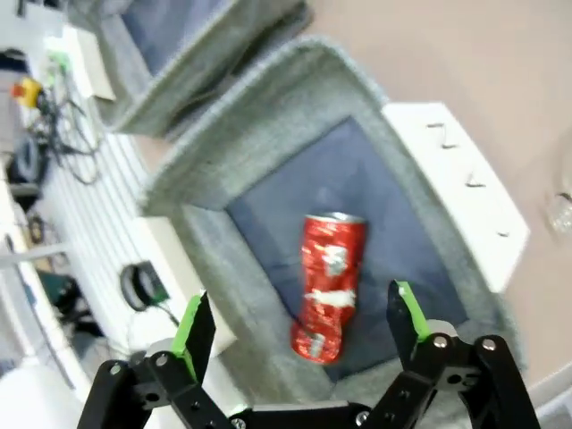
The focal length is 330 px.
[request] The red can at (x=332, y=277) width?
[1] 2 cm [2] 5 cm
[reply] 2
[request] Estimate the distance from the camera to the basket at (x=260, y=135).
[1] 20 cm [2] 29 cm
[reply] 2
